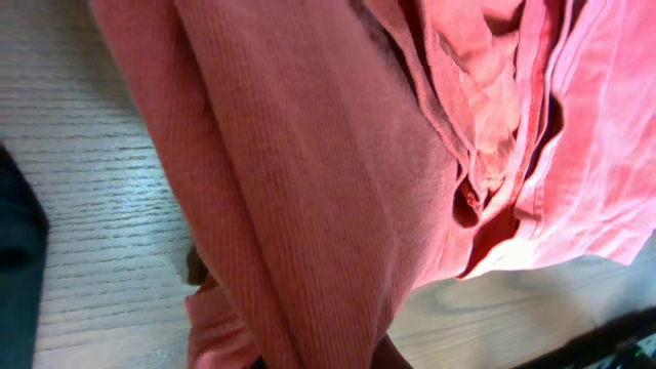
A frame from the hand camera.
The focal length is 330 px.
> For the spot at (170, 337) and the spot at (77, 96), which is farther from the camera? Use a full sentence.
In this photo, of the spot at (170, 337) and the spot at (77, 96), the more distant one is the spot at (170, 337).
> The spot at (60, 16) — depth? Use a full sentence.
Along the camera's viewing axis, the spot at (60, 16) is 11 cm out.
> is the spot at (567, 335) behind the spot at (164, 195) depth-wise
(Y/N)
Y
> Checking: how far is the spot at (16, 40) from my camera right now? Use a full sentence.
In this image, the depth of the spot at (16, 40) is roughly 11 cm.
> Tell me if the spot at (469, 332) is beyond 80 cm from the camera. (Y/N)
N
